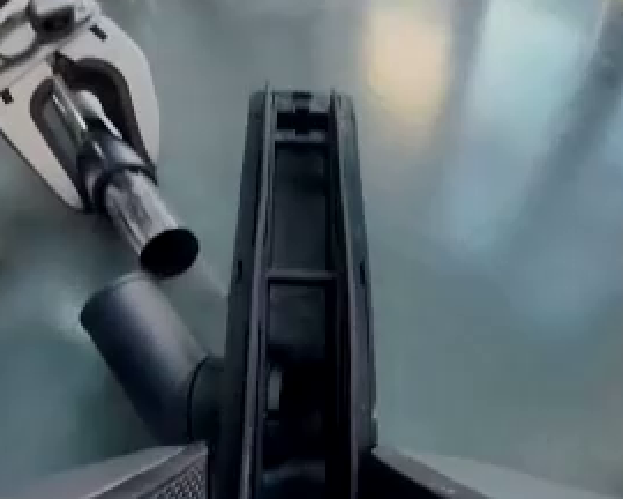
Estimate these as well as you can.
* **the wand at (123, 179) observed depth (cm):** 19
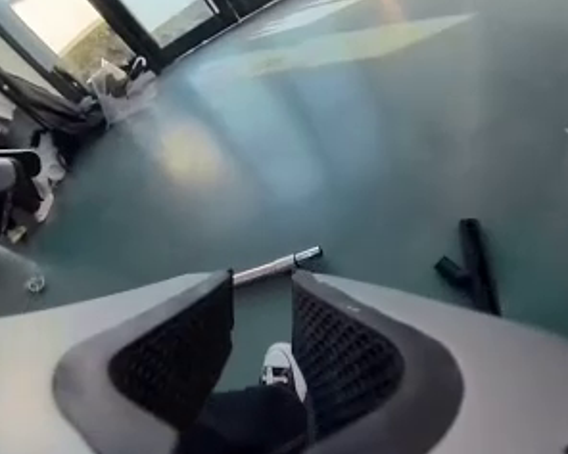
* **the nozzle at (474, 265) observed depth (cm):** 61
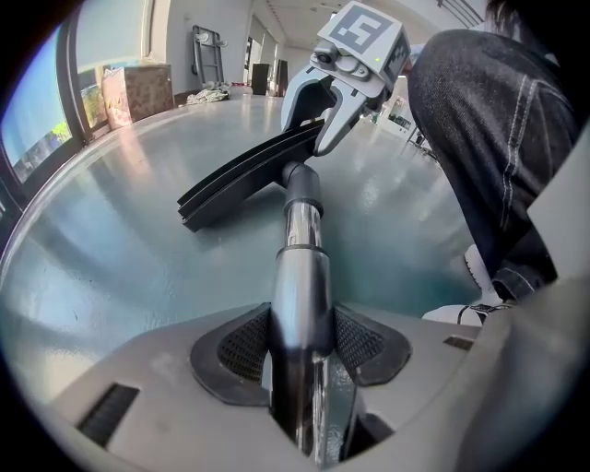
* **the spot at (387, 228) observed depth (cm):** 20
